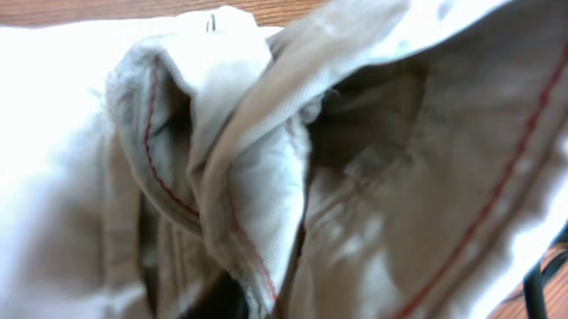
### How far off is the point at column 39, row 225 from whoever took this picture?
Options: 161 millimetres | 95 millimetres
161 millimetres

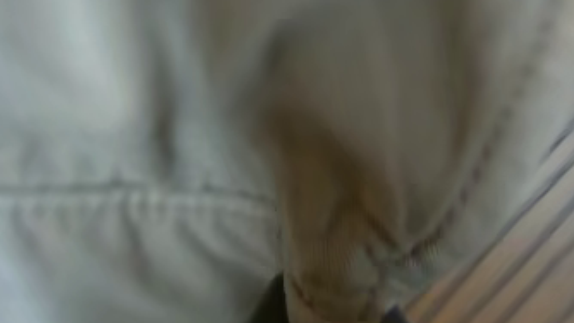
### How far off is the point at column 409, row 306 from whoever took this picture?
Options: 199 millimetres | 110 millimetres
110 millimetres

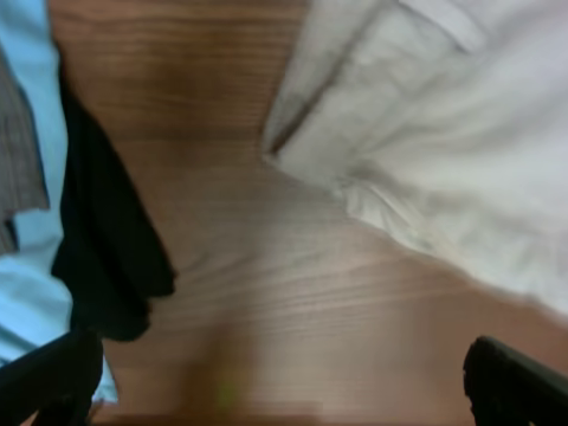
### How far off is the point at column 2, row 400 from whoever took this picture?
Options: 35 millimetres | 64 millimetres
64 millimetres

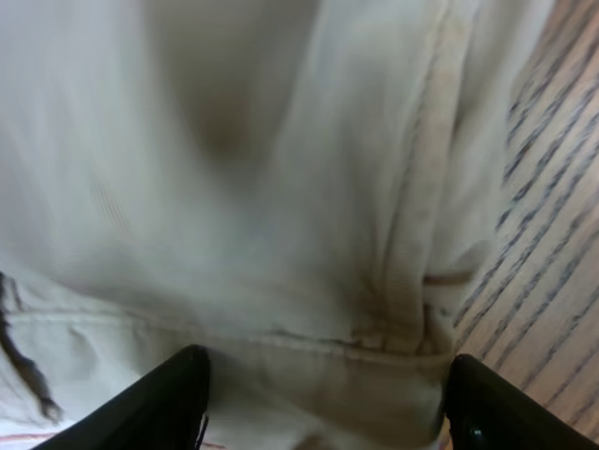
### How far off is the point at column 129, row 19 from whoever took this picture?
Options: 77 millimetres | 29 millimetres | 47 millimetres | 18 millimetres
77 millimetres

